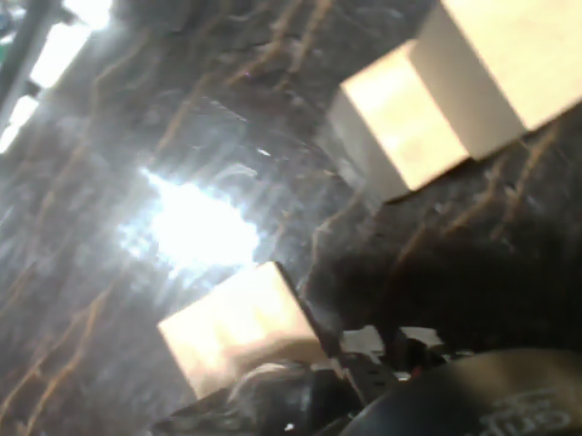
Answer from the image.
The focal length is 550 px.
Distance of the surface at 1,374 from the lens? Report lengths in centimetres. Looks like 29.0 cm.
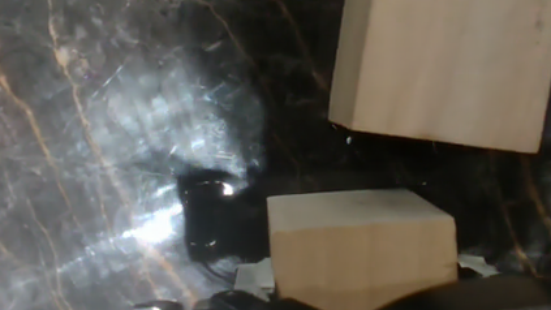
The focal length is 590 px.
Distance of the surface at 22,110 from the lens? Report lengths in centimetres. Looks like 23.0 cm.
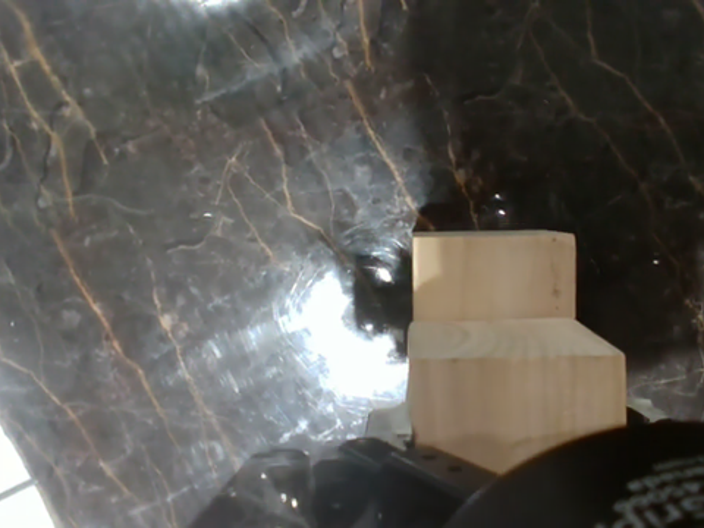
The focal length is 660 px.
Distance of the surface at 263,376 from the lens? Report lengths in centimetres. Looks like 30.4 cm.
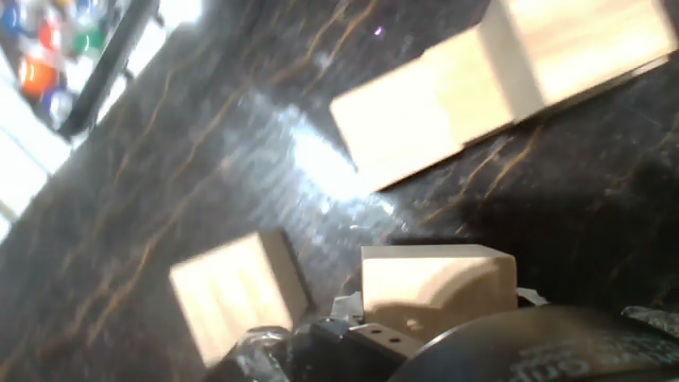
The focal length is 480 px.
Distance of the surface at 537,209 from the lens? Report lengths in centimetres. Looks like 33.1 cm.
